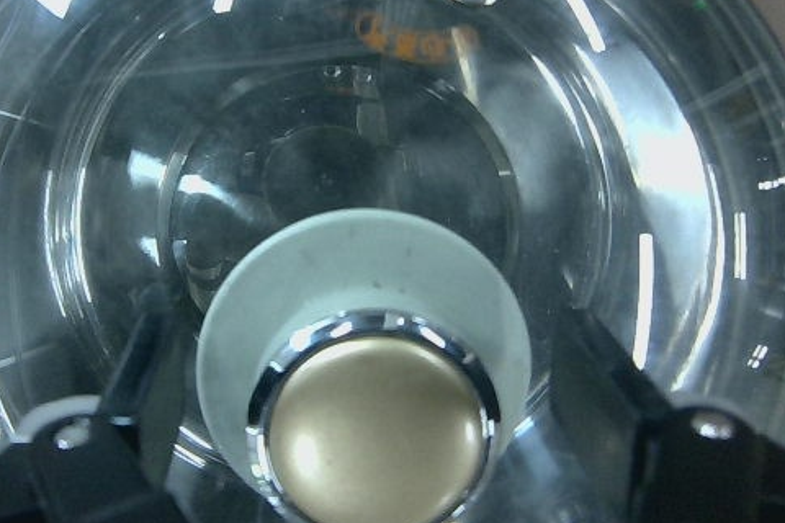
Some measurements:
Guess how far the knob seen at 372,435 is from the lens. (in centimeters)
13.0 cm or so.
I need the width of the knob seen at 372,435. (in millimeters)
Just about 37 mm.
